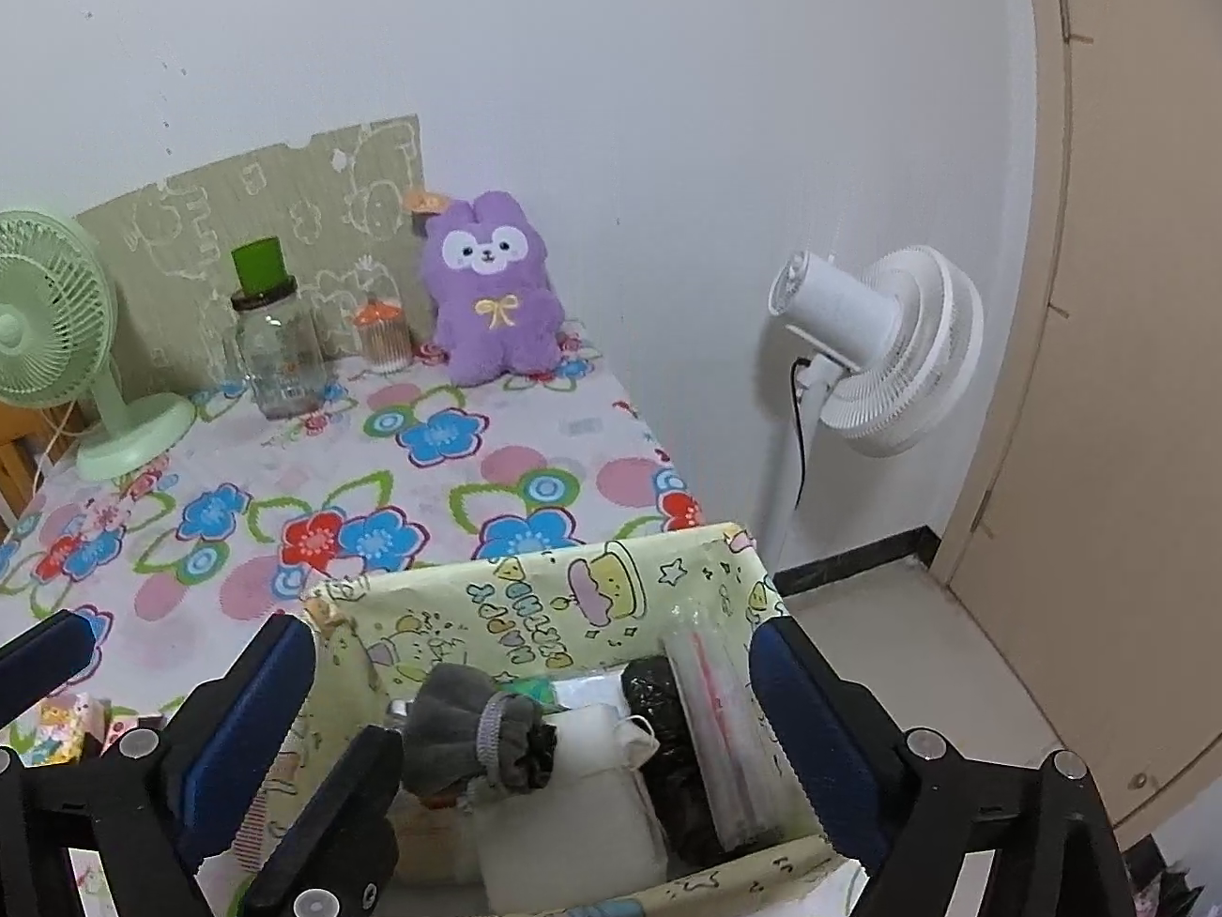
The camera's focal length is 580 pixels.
### Please identify which of the small orange-lidded jar and the green lid is nearest the camera.
The green lid is closest.

### At what distance from the camera does the purple plush appear, in cm? A rough figure will do.
I'd estimate 57 cm.

### What's the minimum gripper opening that fits around the purple plush, in cm? A rough figure will do.
About 12 cm, judging by the image.

### How far back from the lens is the white fan, in cm? A rough figure will do.
Approximately 58 cm.

